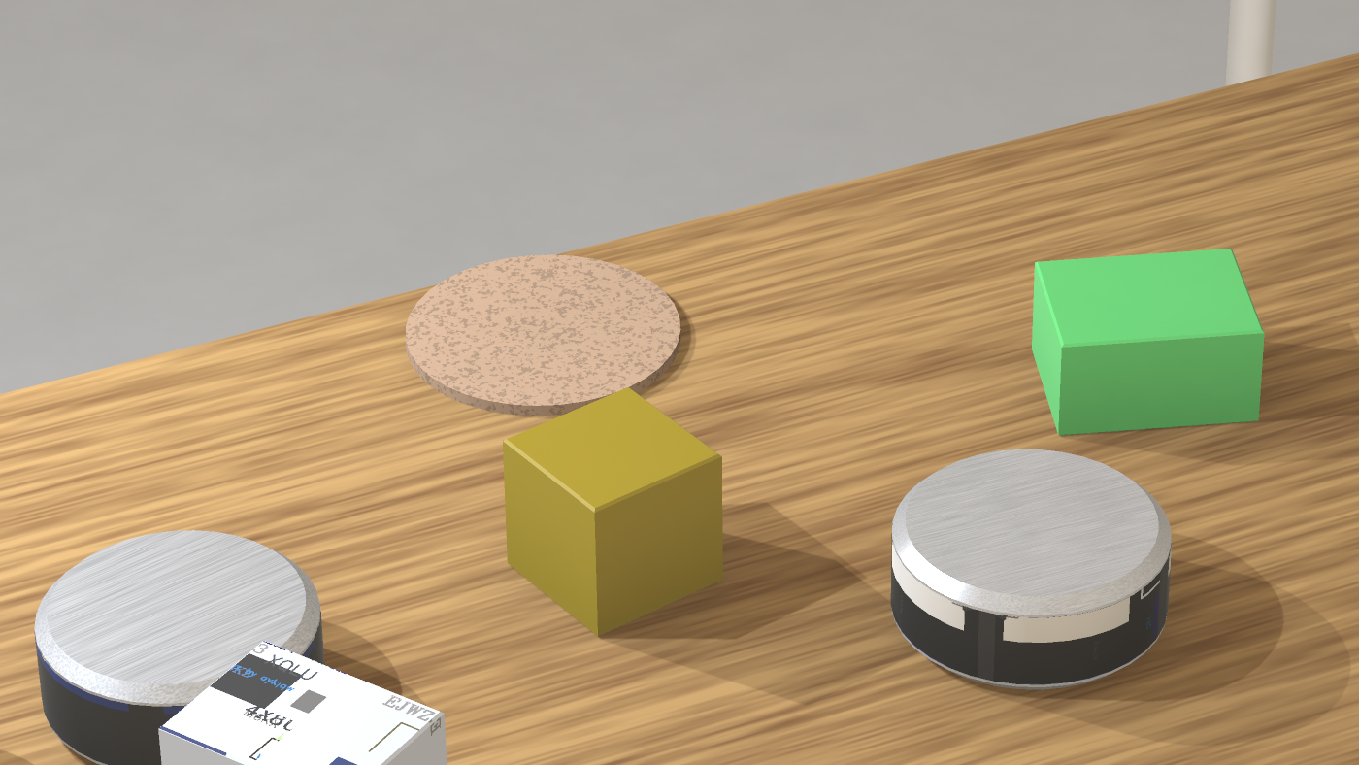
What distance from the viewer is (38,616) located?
1422 mm

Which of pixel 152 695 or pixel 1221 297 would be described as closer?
pixel 152 695

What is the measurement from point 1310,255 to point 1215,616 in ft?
0.699

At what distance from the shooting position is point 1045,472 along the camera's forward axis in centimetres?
147.2

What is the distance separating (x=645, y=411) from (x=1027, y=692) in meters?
0.149

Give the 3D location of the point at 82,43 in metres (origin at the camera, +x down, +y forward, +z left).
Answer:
(-0.239, 3.360, 0.420)

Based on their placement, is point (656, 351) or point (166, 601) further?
point (656, 351)

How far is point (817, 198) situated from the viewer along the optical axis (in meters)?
1.674

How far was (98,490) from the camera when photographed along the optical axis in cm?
153.1

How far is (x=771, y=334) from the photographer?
160.2cm

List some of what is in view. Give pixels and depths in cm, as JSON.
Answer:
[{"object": "can", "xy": [1030, 569], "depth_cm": 143.0}, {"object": "box", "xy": [1146, 342], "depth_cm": 153.3}]

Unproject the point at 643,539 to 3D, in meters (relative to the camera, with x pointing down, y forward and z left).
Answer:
(0.048, 1.455, 0.011)

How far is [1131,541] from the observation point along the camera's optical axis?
1.442 meters

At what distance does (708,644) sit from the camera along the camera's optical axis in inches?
57.46

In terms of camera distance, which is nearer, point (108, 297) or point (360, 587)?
point (360, 587)

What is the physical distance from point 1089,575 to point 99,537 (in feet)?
1.041

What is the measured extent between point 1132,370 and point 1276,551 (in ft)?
0.270

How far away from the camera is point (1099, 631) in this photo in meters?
1.426
